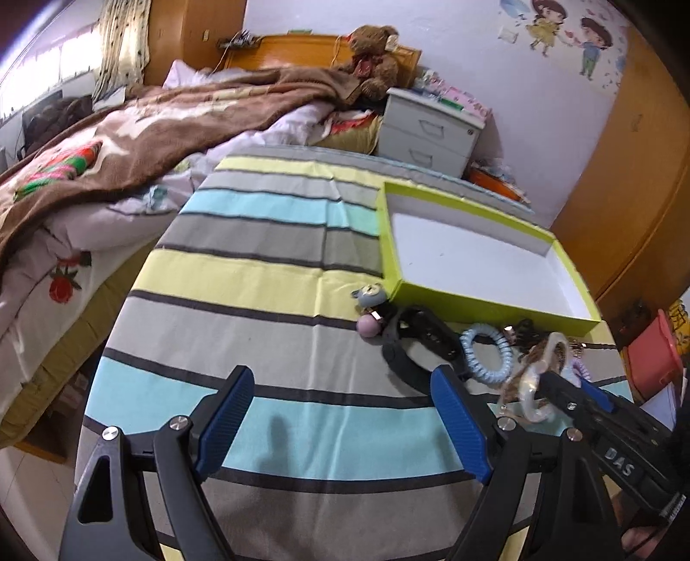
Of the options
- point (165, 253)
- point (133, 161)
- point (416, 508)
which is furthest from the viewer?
point (133, 161)

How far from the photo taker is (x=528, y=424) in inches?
5.78

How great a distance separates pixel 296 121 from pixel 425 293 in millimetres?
656

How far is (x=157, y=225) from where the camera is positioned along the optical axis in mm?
365

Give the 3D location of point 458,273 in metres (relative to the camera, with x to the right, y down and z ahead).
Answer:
(0.112, -0.022, 0.236)

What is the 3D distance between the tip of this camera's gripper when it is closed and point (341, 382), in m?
0.028

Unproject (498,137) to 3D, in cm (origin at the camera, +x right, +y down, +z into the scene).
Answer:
(84.0, -84.8, 104.2)

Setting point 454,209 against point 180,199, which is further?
point 180,199

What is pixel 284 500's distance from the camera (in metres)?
0.104

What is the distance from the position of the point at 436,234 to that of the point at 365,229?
0.272 ft

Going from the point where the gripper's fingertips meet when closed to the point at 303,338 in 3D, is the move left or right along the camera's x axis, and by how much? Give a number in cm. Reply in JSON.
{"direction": "left", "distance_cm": 2.4}

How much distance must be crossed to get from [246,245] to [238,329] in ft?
0.266

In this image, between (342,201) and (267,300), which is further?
(342,201)

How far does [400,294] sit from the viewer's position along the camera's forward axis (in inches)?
6.95

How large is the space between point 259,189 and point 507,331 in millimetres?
286

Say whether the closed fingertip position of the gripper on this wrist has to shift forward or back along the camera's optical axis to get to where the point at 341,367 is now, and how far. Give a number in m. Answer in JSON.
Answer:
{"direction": "forward", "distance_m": 0.029}

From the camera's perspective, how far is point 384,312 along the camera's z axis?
0.562 feet

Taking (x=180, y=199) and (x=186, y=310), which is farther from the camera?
(x=180, y=199)

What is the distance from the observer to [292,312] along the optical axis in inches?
7.02

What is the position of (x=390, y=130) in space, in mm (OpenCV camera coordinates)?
(203, -688, 927)

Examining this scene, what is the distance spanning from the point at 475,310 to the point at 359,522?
0.164 metres

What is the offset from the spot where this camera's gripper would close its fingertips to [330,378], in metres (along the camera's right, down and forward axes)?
(-0.006, 0.014, 0.023)

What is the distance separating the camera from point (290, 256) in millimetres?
211

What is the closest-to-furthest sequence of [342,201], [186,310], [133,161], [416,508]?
[416,508]
[186,310]
[342,201]
[133,161]

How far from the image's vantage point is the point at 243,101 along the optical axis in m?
0.744

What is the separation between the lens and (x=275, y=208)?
0.823ft

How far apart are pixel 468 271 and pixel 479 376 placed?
0.114 meters
